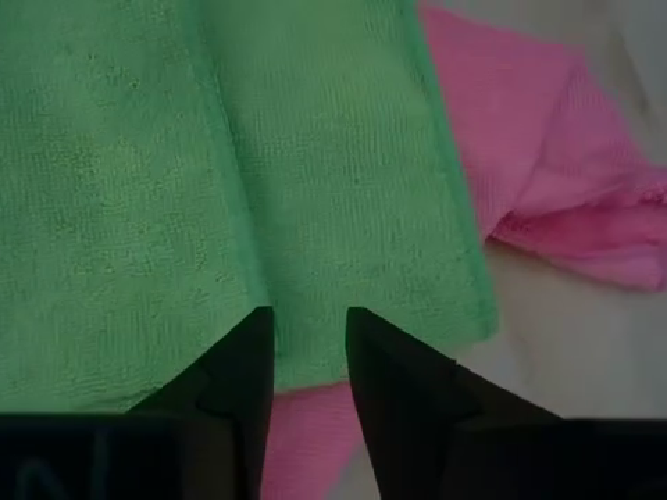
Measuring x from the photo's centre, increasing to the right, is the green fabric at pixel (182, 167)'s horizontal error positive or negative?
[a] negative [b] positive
[a]
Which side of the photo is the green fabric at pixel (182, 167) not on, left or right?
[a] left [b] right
[b]
